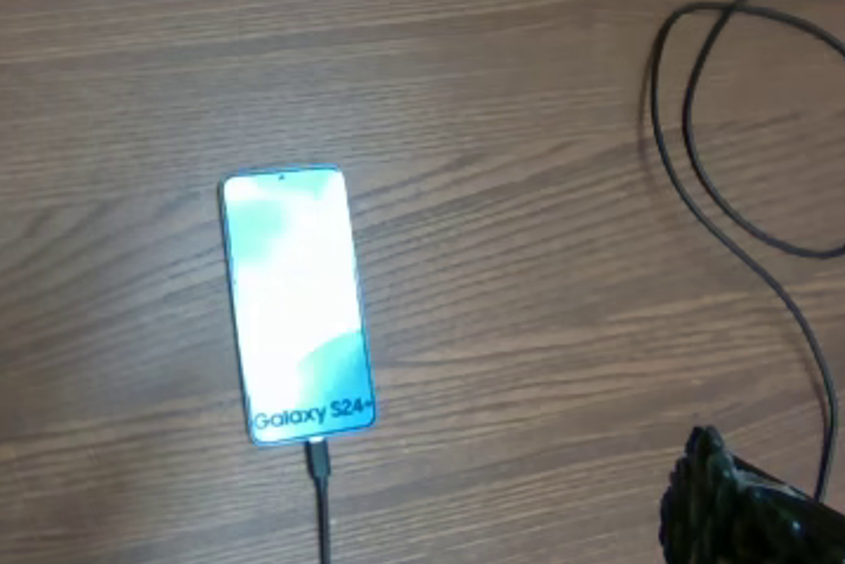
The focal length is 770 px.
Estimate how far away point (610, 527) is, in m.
0.479
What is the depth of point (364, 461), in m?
0.453
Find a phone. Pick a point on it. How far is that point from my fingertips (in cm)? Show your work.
Where the fingertips would meet: pixel (308, 483), depth ≈ 9.5 cm
Phone: pixel (291, 244), depth ≈ 45.9 cm
Ahead = object depth − fingertip depth = 45.9 − 9.5 = 36.4 cm
Right of the fingertips ≈ -1.4 cm
Down from the fingertips ≈ -1.4 cm
Total distance = √(ahead² + right² + down²) = √(36.4² + (-1.4)² + (-1.4)²) = 36.5 cm
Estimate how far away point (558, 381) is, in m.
0.488
